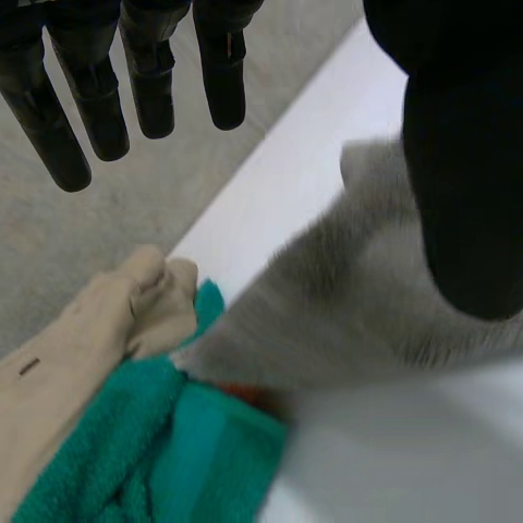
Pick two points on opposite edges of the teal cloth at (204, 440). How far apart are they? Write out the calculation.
True span ≈ 10.3 cm
Opposite edges: (65, 440), (283, 440)
Apparent span = 283 - 65 = 218 px
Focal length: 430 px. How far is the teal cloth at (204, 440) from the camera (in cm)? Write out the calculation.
Distance from the camera = focal length · true span / apparent span = 430 · 10.3 / 218 = 20.3 cm
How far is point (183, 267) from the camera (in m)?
0.368
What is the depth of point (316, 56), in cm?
60.2
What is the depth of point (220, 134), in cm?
56.4
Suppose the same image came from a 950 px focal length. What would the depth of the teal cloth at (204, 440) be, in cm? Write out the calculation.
Distance from the camera = focal length · true span / apparent span = 950 · 10.3 / 218 = 44.9 cm
